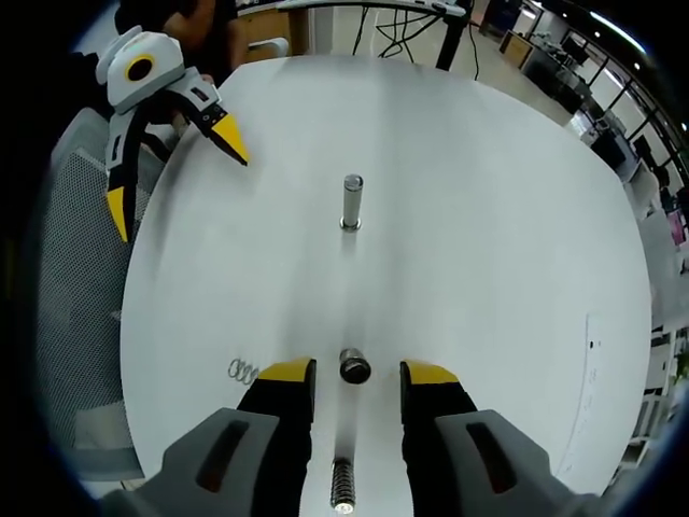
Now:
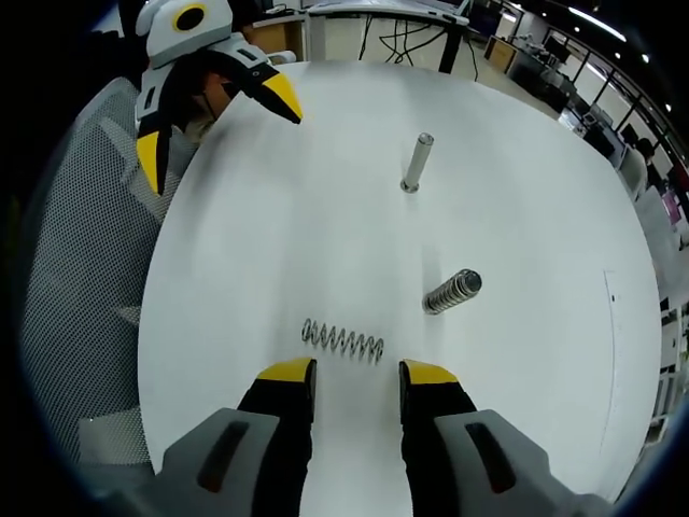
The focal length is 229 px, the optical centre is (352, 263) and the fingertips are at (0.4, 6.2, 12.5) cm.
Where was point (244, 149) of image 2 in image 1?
[212, 160]
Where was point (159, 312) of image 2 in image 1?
[139, 322]
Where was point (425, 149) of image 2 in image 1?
[356, 195]
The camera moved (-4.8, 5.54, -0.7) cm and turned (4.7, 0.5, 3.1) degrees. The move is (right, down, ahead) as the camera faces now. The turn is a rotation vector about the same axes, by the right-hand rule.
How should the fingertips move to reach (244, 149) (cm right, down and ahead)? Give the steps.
Same point in image 1: (212, 160)
Lens distortion: too large to triangulate
Depth ≈ 20.9 cm
Right of the camera ≈ -11.9 cm
Down from the camera ≈ -12.6 cm
Offset = (right, down, depth) - fingertips = (-11.9, -12.6, 20.9) - (0.4, 6.2, 12.5) = (-12.3, -18.8, 8.4) cm
Between the fingers? no
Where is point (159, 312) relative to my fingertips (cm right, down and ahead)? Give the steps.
Same point in image 1: (139, 322)
Lens distortion: too large to triangulate
Depth ≈ 14.2 cm
Right of the camera ≈ -16.7 cm
Down from the camera ≈ 4.3 cm
Offset = (right, down, depth) - fingertips = (-16.7, 4.3, 14.2) - (0.4, 6.2, 12.5) = (-17.1, -1.9, 1.7) cm
Between the fingers? no
